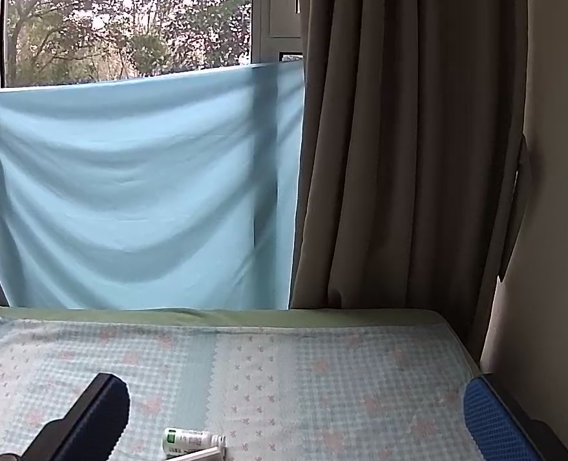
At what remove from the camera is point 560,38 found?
0.63 meters

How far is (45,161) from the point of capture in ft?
3.48

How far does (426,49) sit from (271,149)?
49.9 cm

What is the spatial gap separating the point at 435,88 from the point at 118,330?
3.148 feet

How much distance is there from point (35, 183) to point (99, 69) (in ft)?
1.35

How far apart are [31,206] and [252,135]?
759 mm

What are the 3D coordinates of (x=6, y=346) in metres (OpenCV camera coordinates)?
(-0.726, 0.282, 0.815)

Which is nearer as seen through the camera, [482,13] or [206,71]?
[482,13]

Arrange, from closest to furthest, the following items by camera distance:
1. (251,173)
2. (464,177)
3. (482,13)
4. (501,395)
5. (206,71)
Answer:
(501,395)
(482,13)
(464,177)
(206,71)
(251,173)

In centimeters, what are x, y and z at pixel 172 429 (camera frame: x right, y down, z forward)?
(-20.8, 36.2, 64.5)

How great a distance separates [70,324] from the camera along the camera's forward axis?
902mm

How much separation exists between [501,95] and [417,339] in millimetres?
625

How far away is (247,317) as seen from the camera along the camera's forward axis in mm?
972

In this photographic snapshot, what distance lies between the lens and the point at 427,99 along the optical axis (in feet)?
2.80

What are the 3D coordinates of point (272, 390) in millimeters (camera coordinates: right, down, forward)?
(-24, 319, 745)

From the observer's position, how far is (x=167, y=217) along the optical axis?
1.15m

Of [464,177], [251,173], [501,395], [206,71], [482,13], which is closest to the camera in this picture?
[501,395]

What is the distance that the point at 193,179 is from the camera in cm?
110.9

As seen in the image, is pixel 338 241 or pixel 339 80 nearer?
pixel 339 80

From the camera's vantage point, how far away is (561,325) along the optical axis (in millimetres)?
692

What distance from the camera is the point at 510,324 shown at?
0.91 m

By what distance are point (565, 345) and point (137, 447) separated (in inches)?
35.06

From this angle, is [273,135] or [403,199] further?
[273,135]
